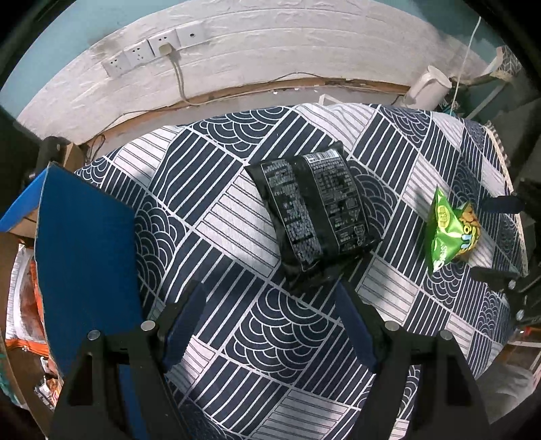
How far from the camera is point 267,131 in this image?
0.177 metres

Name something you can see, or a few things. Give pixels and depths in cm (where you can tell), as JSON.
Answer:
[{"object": "black snack bag", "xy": [317, 210], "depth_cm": 15.6}, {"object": "white kettle", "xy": [429, 84]}]

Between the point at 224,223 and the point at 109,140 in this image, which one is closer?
the point at 224,223

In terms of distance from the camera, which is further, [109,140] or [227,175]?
[109,140]

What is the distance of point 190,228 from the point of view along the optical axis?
0.163m

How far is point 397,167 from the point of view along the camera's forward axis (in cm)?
19.4

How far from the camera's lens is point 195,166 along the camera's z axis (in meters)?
0.173

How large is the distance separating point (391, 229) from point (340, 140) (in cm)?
10.3

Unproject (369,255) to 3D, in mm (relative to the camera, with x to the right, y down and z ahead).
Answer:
(96, 26, 181)

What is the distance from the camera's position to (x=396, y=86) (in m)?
0.637

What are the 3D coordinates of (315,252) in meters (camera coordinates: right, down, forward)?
(0.035, 0.018, 0.154)

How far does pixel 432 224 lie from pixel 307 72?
0.724 metres

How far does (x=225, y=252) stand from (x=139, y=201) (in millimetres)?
107

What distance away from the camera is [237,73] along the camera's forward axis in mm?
561

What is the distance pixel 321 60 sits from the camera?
1.755 feet

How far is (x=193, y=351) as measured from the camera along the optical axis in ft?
0.469

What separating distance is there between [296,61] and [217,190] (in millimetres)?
665

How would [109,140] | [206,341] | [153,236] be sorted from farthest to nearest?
[109,140]
[153,236]
[206,341]
